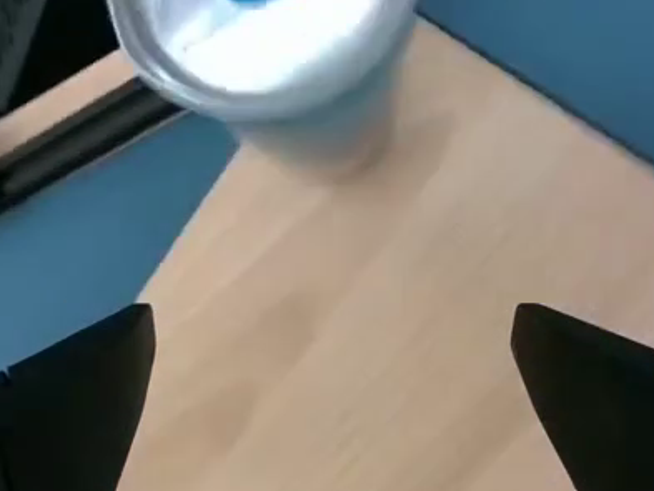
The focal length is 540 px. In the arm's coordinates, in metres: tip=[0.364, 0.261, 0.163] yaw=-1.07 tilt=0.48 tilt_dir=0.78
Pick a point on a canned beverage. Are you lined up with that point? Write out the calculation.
Canned beverage: pixel (263, 14)
Where the gripper would land: (349, 312)
Offset right in the picture ≈ -0.010 m
Offset up in the picture ≈ 0.052 m
Picture right, in the arm's axes = (cos(yaw), sin(yaw)) = (cos(-1.07), sin(-1.07)) = (0.480, -0.877)
Picture up, in the arm's axes = (-sin(yaw), cos(yaw)) = (0.877, 0.480)
Move = offset right × picture right + offset up × picture up = -0.010 × (0.480, -0.877) + 0.052 × (0.877, 0.480) = (0.041, 0.034) m
New position = tip + move = (0.364, 0.261) + (0.041, 0.034) = (0.405, 0.295) m
Length of the move = √(0.041² + 0.034²) = 0.053 m
Lined up (within 0.02 m)? 0.053 ≥ 0.02, so no
